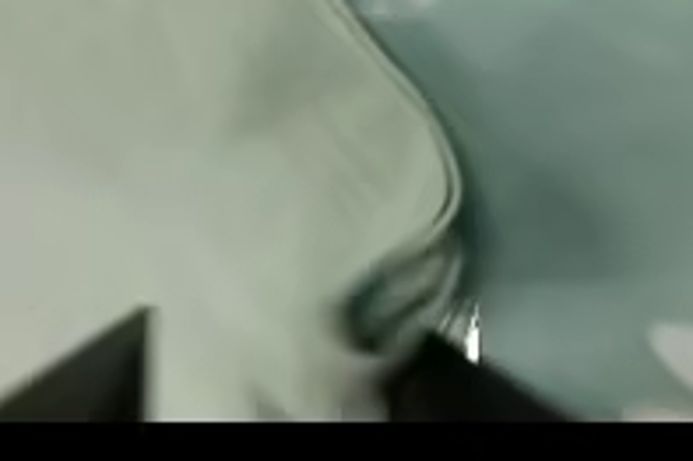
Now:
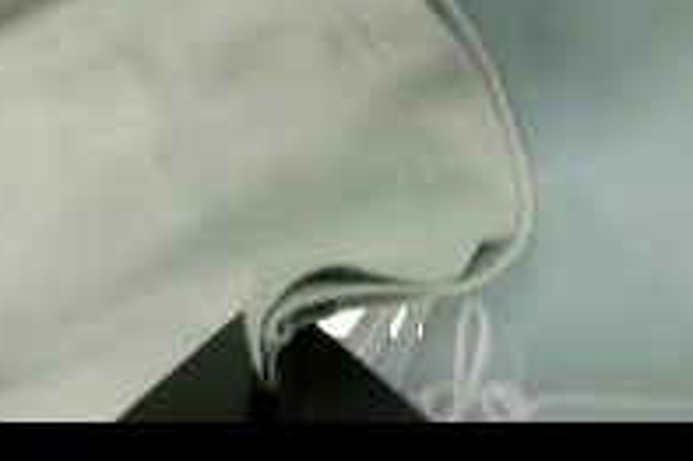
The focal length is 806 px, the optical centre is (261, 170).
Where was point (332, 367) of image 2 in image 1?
on the gripper
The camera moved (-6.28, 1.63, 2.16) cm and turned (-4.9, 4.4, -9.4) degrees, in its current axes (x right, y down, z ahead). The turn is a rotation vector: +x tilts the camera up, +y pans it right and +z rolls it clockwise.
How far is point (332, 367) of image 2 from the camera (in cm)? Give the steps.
Match in image 1: it moves with the camera, so can't triangulate
Depth by eye ≈ 15.4 cm
